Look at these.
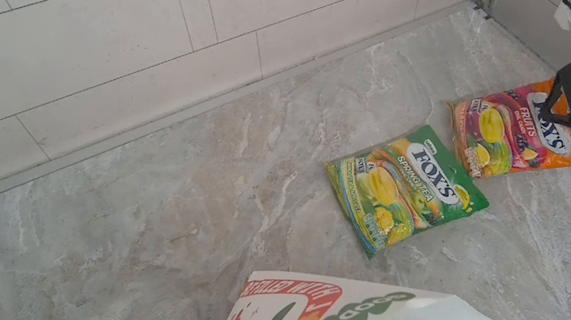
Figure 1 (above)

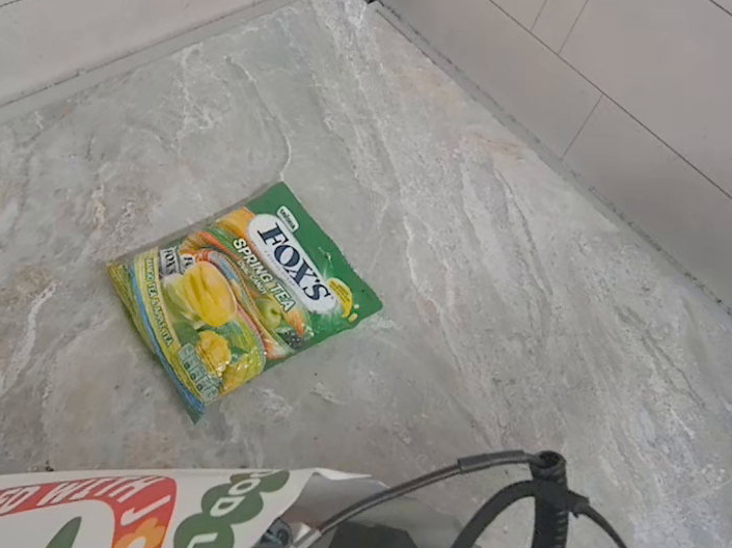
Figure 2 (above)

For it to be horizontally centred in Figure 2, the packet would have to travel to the right.
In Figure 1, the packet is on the right.
